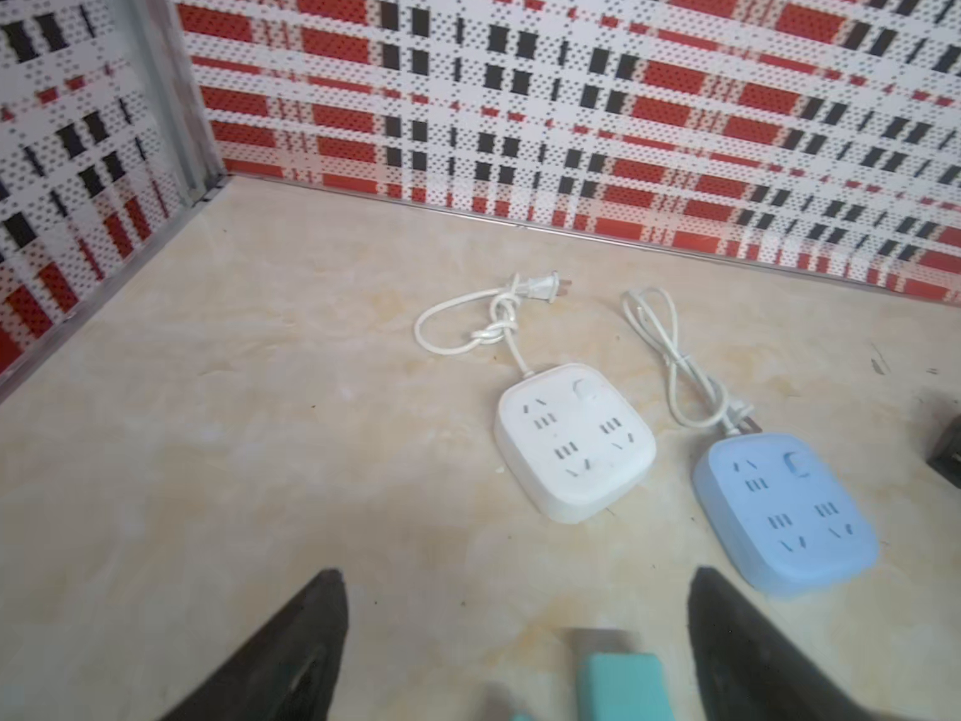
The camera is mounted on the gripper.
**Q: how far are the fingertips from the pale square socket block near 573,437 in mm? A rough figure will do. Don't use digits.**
Two hundred four millimetres

